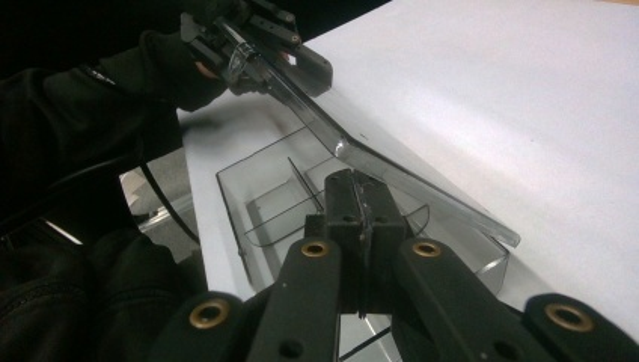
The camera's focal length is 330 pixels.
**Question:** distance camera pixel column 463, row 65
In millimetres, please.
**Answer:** 358 millimetres

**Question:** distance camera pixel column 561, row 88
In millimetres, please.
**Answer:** 288 millimetres

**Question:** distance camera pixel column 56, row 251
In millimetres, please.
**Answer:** 278 millimetres

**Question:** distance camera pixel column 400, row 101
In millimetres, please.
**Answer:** 345 millimetres

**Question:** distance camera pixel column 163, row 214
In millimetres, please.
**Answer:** 1330 millimetres

